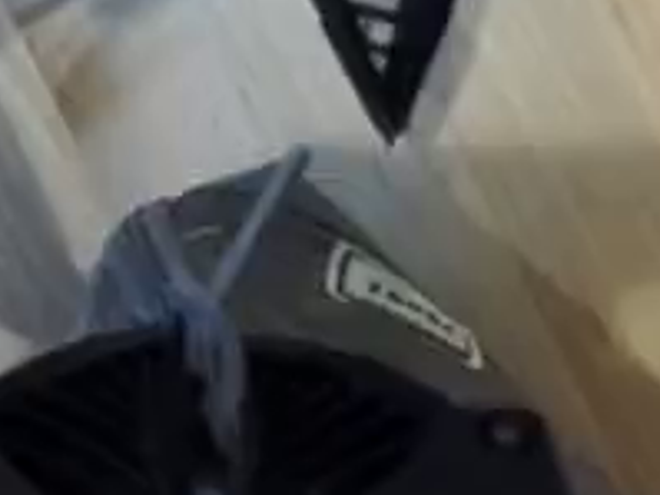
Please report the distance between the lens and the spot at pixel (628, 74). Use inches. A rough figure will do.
I'd estimate 13 in.
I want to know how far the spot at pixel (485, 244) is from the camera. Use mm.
About 330 mm from the camera.
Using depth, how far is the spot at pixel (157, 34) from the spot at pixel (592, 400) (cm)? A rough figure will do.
Looks like 15 cm.
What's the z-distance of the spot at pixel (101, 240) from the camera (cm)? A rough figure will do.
33 cm, roughly.
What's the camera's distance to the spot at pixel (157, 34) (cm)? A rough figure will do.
The depth is 33 cm.
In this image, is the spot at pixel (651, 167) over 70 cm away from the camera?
Nope.
